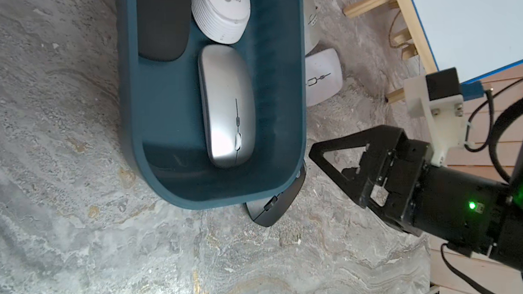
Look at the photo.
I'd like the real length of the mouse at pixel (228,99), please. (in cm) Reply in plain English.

Around 10.8 cm, longest side.

